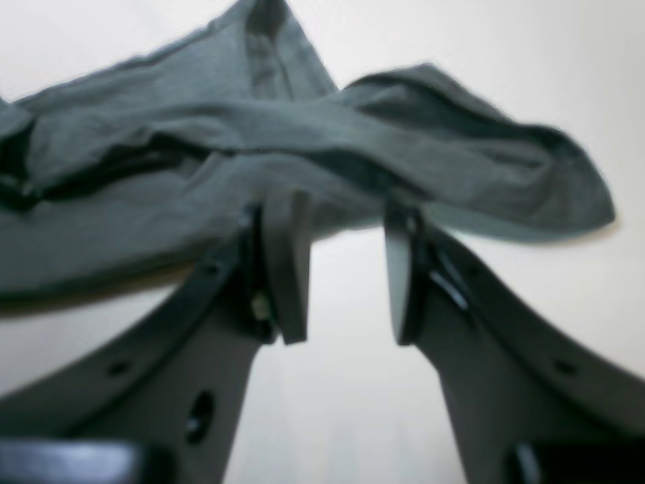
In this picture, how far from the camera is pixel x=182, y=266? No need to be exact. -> 26 centimeters
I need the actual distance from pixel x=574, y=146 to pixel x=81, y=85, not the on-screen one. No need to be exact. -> 37 centimeters
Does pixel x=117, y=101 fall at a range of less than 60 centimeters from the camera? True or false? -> true
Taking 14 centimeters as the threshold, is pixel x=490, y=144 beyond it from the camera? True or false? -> true
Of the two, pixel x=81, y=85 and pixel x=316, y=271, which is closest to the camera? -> pixel x=316, y=271
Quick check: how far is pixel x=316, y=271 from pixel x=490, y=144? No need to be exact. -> 13 centimeters
